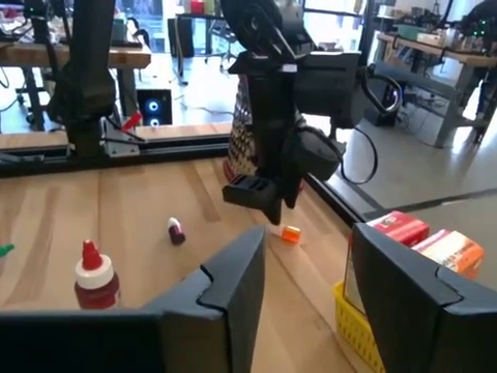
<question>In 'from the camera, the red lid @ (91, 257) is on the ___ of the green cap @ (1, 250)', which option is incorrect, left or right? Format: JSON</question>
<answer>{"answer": "left"}</answer>
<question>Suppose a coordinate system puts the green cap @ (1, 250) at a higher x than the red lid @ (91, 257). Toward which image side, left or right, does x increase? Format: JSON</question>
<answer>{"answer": "left"}</answer>
